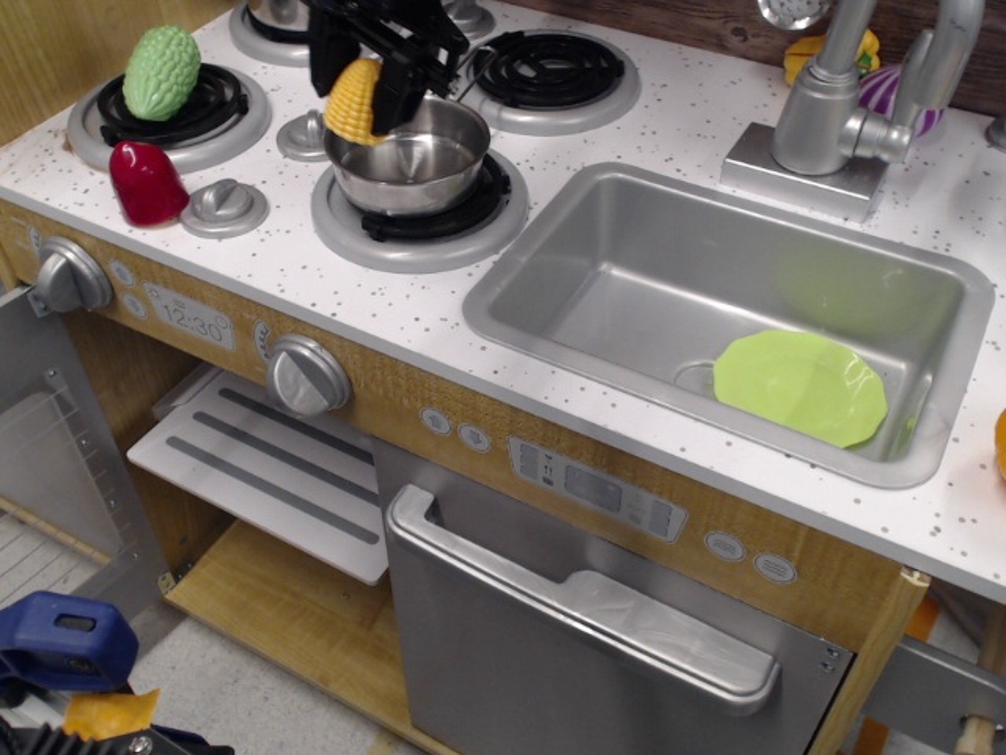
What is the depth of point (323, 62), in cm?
49.4
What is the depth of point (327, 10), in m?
0.47
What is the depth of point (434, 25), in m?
0.46
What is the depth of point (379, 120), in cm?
49.7
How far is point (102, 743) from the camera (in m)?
0.28
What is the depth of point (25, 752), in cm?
28.2
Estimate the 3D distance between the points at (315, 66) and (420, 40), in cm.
7.3
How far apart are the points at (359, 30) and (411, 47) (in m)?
0.03
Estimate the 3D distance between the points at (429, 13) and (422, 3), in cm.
0.8
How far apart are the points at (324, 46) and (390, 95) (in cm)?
4.4
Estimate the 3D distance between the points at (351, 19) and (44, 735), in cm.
35.0
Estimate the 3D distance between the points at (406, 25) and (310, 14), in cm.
5.6
